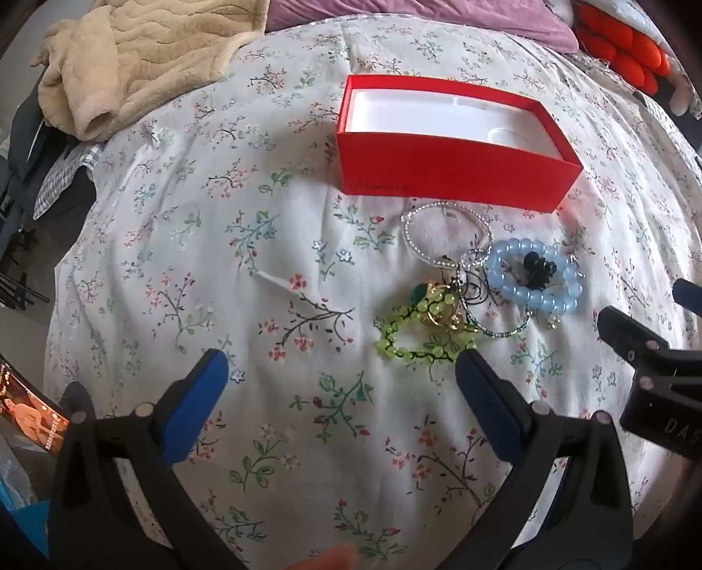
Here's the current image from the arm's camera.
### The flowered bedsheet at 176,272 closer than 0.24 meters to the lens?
Yes

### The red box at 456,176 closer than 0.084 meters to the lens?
No

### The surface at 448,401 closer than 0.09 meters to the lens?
No

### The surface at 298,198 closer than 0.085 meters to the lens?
No

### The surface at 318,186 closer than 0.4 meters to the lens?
Yes

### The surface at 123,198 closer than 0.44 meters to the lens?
Yes

